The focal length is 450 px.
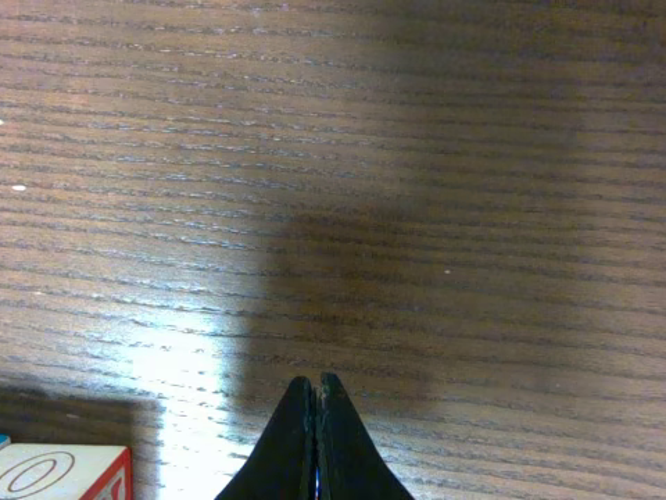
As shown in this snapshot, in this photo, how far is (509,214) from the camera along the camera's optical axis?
0.109 metres

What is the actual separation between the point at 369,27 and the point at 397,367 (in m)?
0.082

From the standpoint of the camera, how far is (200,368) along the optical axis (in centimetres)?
11.0

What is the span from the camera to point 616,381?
0.362ft

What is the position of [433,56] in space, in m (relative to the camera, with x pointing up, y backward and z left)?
(0.046, -0.108, -0.024)

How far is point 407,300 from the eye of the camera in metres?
0.110

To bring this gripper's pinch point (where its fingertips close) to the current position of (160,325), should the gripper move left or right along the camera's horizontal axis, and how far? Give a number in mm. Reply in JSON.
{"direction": "left", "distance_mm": 38}

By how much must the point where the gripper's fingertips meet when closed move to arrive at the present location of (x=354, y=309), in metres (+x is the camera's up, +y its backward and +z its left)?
(0.020, -0.015, -0.011)

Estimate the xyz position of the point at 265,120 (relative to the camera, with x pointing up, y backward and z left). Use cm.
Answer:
(3.2, -10.9, 1.6)

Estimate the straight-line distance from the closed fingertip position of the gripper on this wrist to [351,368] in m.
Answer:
0.020

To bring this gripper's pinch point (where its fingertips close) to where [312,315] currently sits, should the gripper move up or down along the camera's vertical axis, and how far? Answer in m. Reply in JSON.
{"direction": "up", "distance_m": 0.018}

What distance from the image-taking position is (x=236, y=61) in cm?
10.8

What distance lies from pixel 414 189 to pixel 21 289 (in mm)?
102

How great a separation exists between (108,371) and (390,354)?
0.232ft

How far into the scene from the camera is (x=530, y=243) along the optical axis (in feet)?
0.359

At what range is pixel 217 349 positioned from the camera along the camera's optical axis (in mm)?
110

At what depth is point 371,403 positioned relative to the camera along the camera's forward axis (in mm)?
111

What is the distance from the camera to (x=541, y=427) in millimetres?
111

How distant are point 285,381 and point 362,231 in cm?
4.1

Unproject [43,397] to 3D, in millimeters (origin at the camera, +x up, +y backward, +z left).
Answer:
(-38, -111, 74)

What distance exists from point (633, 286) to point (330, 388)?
0.253ft

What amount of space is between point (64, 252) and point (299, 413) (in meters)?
0.076
